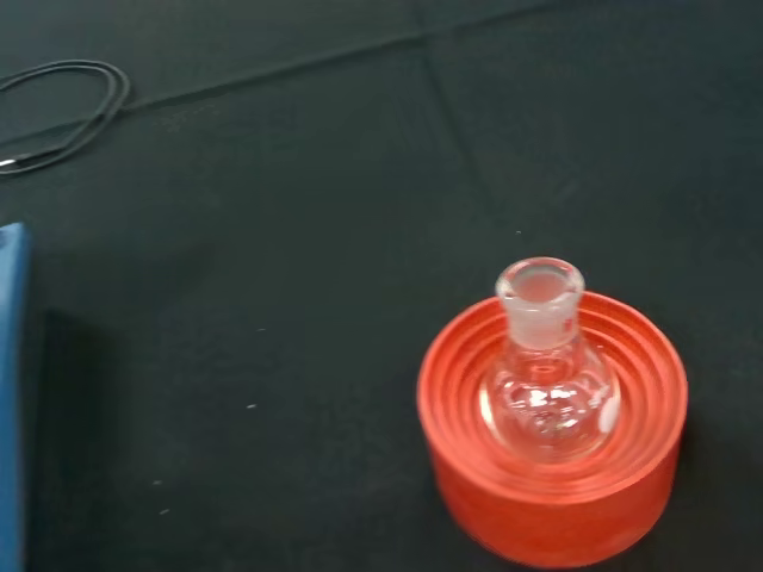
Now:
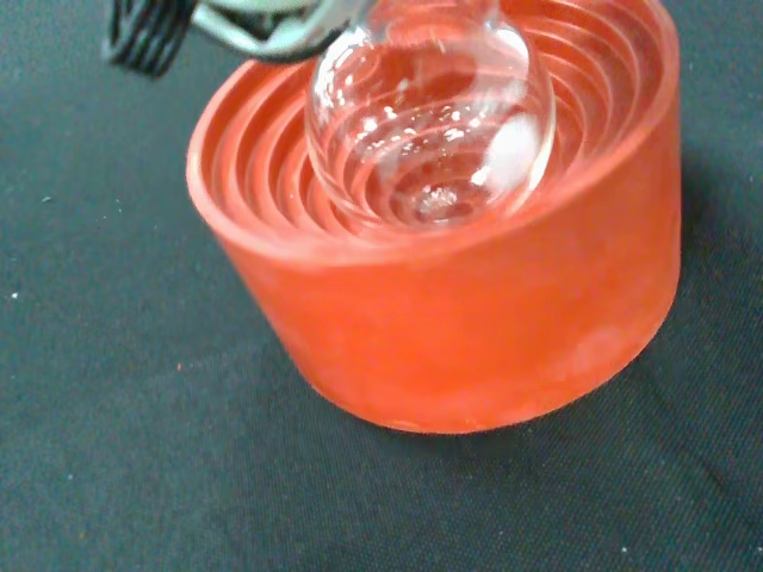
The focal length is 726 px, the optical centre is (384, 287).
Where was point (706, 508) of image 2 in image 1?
out of view
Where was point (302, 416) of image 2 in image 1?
[451, 537]
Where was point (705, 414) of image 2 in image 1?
out of view
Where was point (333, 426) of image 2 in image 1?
[470, 547]
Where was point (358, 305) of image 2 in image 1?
[513, 512]
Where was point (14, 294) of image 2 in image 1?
[254, 409]
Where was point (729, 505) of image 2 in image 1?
out of view
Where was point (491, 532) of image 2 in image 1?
out of view
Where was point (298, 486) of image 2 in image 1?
out of view
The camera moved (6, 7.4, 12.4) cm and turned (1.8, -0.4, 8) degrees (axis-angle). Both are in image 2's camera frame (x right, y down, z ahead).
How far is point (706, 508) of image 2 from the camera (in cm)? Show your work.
Same point in image 1: out of view, so can't triangulate
Estimated depth ≈ 12.2 cm
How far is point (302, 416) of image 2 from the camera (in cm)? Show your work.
Same point in image 1: (451, 537)
Lens distortion: small
Corrected for the turn = (451, 537) rotated by (-1.8, 0.4, -8) degrees = (493, 551)
Parallax in x = 493 - 302 = 191 px
Pixels from centre = 493 - 384 = 109 px
Depth = (focal length * move right - pixels from centre * move ahead) / parallax = (726 * 6 - 109 * 12.4) / 191 = (4356 - 1351.6) / 191 = 3004.4 / 191 = 15.7 cm
